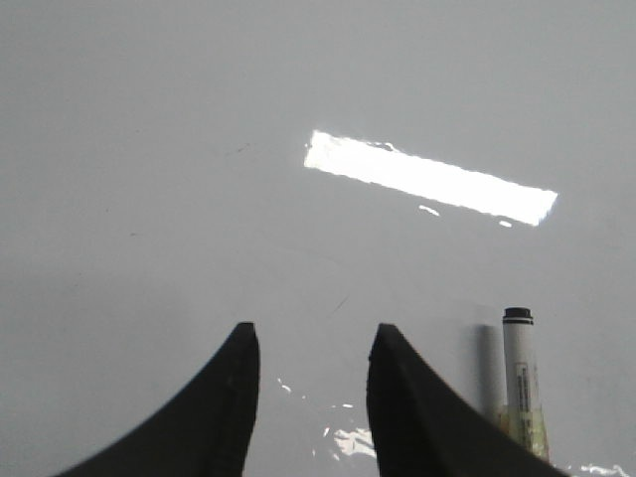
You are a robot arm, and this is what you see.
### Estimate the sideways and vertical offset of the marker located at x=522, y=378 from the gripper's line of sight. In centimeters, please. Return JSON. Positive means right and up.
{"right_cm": 10.4, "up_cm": -9.0}

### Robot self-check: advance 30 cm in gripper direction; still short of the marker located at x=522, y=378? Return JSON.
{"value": false}

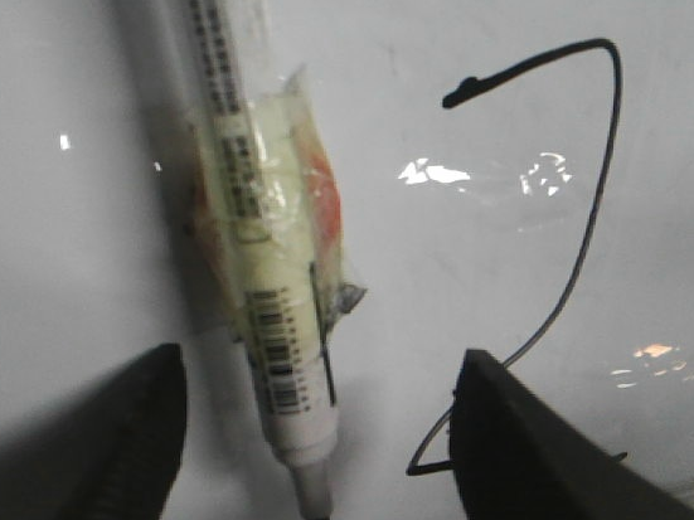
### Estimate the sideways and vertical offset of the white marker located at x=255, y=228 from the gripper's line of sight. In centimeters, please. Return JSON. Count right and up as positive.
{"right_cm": -1.1, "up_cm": 3.5}

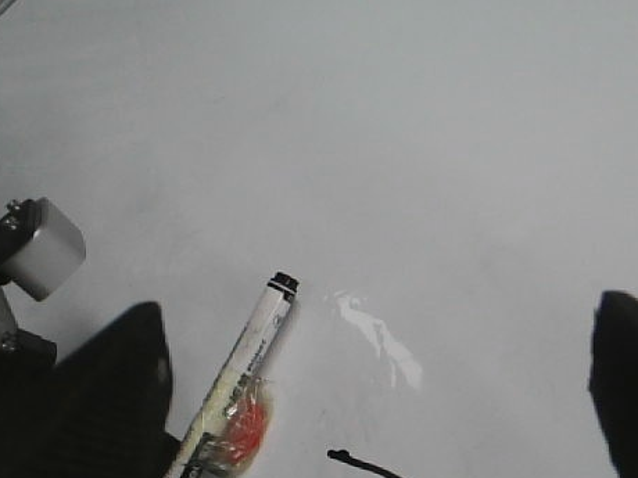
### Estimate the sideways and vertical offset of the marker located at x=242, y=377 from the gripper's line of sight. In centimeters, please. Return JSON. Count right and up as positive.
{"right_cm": -6.6, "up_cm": -13.8}

